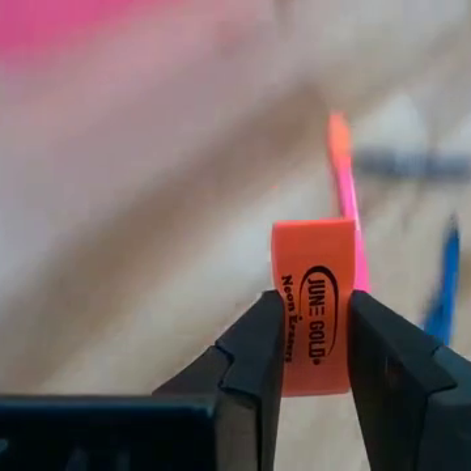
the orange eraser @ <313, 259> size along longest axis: 4.1 cm.
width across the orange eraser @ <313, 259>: 1.5 cm.
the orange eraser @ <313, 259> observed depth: 9.6 cm.
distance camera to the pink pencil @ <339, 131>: 24.4 cm.
